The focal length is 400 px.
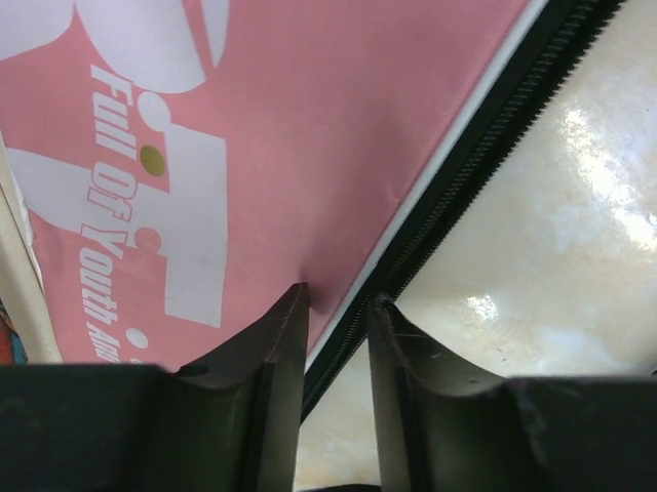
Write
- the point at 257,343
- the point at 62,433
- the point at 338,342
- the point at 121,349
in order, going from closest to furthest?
the point at 62,433
the point at 257,343
the point at 338,342
the point at 121,349

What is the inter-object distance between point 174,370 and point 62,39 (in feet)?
0.463

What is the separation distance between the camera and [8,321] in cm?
23.4

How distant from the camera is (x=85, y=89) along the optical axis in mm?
135

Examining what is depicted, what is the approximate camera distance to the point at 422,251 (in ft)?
0.428

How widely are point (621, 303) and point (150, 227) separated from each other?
164 mm

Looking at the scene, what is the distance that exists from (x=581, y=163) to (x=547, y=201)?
1.3cm

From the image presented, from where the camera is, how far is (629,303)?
4.62 inches

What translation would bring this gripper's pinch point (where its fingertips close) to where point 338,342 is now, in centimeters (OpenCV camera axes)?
(0.1, 1.9, 1.1)

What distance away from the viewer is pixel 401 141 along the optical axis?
4.35 inches

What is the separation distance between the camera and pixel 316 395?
0.189 meters

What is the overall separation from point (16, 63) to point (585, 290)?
0.664 feet

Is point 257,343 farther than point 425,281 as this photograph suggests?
No

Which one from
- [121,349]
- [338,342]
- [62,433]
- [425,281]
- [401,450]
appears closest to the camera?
[62,433]

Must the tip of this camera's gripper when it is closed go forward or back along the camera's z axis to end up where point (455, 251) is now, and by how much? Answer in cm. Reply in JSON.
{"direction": "back", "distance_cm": 1.9}

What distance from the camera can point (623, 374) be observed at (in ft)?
0.422

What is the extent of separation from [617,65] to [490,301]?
0.246ft

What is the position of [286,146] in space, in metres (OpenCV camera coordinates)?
(-0.014, -0.031, 0.122)

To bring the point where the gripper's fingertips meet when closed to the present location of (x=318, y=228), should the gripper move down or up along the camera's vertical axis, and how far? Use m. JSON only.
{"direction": "up", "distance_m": 0.025}

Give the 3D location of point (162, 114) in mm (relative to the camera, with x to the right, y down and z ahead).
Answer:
(-56, -44, 131)

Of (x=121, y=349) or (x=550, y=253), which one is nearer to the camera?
(x=550, y=253)

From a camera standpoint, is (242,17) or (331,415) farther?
(331,415)

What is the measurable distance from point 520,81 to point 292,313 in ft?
0.275

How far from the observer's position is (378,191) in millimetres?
120

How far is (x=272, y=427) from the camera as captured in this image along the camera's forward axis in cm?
7.2

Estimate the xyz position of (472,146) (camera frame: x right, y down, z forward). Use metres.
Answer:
(0.037, -0.027, 0.107)

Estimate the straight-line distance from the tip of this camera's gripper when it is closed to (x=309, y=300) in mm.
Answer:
10
